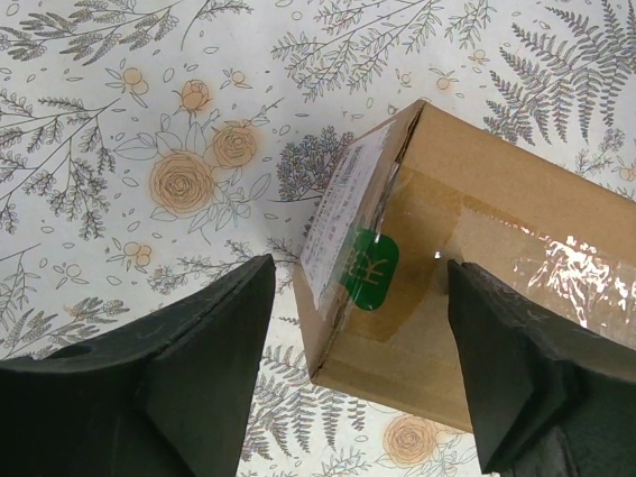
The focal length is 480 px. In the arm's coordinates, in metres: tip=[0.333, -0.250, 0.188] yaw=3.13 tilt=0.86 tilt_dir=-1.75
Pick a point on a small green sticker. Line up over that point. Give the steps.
Small green sticker: at (371, 260)
Where the gripper would land: (358, 273)
Gap right in the picture ≈ 0.003 m
Gap up in the picture ≈ 0.004 m
Picture right, in the arm's axes = (cos(yaw), sin(yaw)) = (cos(3.13), sin(3.13)) = (-1.000, 0.012)
Picture up, in the arm's axes = (-sin(yaw), cos(yaw)) = (-0.012, -1.000)
Move = gap right · picture right + gap up · picture up = 0.003 · (-1.000, 0.012) + 0.004 · (-0.012, -1.000) = (-0.003, -0.004) m
New position = tip + move = (0.333, -0.250) + (-0.003, -0.004) = (0.330, -0.254) m
Distance to move = √((-0.003)² + (-0.004)²) = 0.005 m
Lined up to begin with (within 0.02 m)? 0.005 < 0.02, so yes
